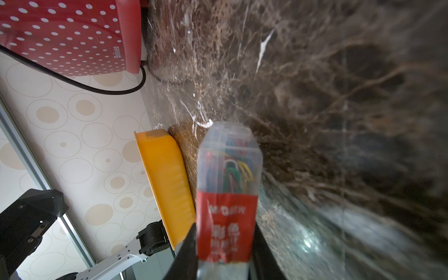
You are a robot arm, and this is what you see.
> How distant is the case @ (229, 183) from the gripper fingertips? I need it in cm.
5.1cm.
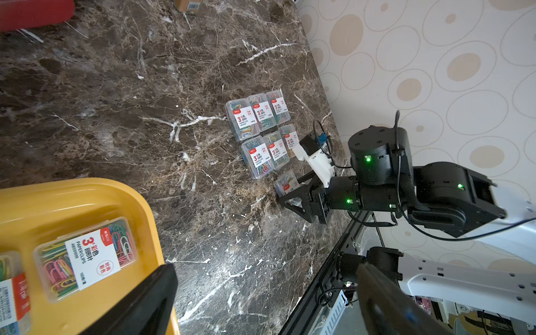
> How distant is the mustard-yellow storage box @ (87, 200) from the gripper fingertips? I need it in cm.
22.3cm.
